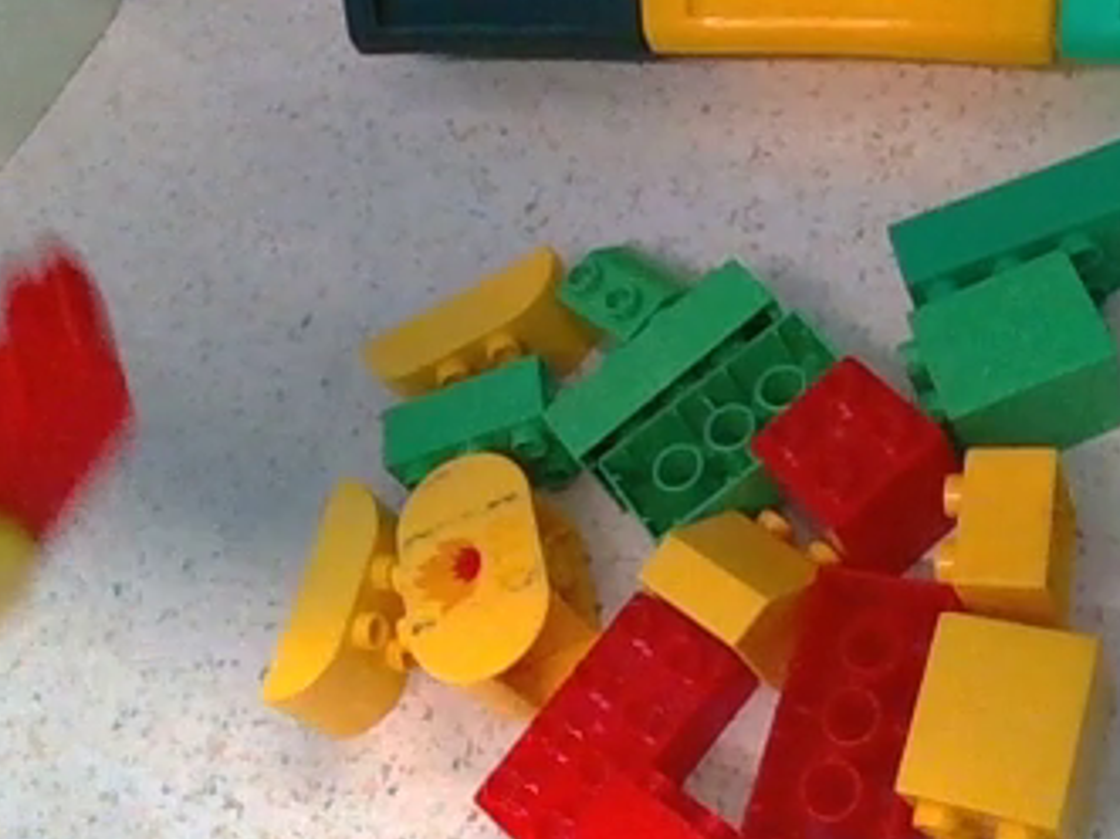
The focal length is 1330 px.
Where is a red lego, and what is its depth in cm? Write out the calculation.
Location: (854, 451)
Edges: (813, 519), (922, 417)
Size in the image = √((922 - 813)² + (519 - 417)²) = 149 px
Physical size ≈ 3.2 cm
Distance = focal length × physical size / size in the image = 1330 × 3.2 / 149 = 28.6 cm
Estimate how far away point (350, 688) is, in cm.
33.9
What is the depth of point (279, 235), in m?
0.470
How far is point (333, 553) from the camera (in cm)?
34.5
